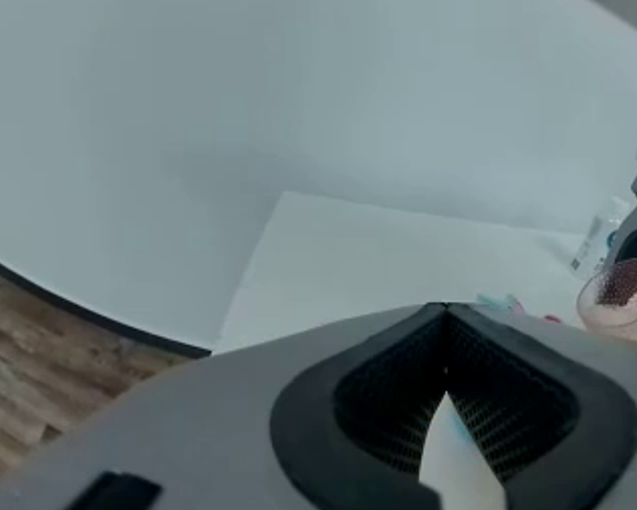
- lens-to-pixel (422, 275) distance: 47.0 cm.
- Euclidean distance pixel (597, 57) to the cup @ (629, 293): 60.3 cm.
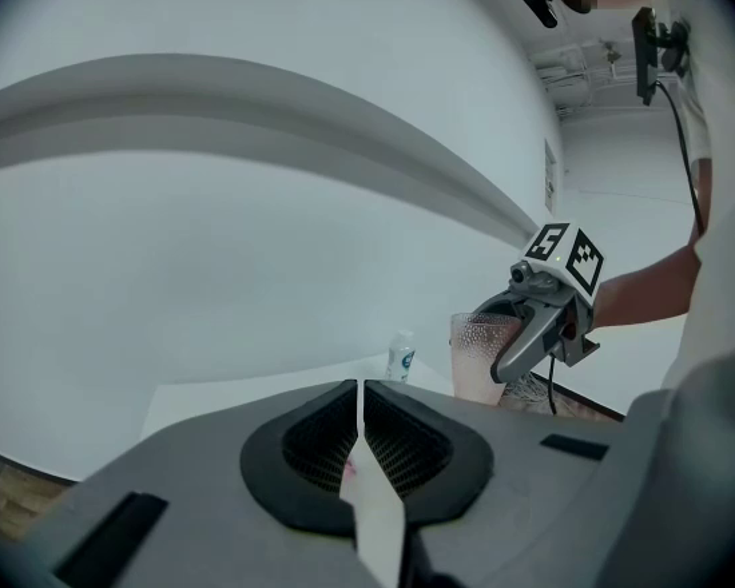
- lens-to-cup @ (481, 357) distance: 17.8 cm.
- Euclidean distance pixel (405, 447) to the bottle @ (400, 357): 45.6 cm.
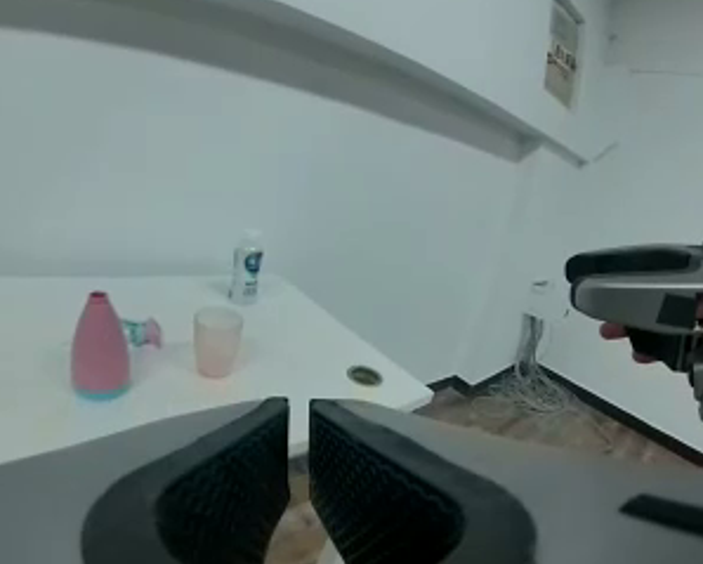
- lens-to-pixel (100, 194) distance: 71.0 cm.
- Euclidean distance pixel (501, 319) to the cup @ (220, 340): 188.3 cm.
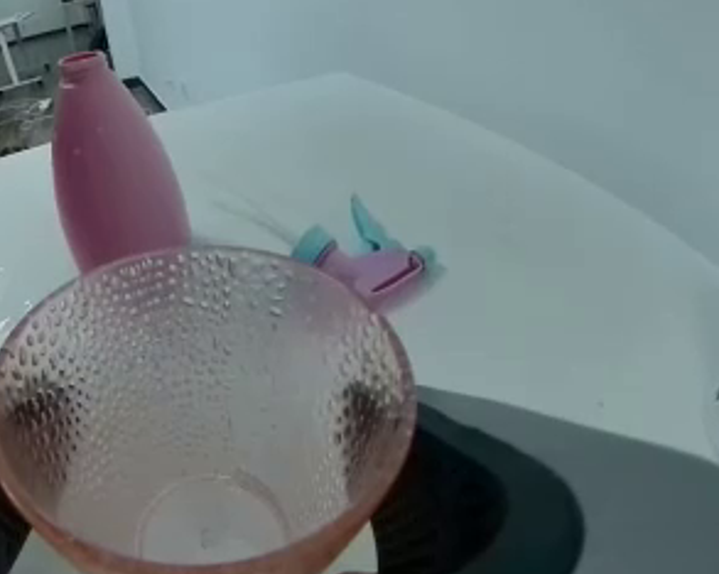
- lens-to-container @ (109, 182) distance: 15.7 cm.
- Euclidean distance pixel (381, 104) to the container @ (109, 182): 40.3 cm.
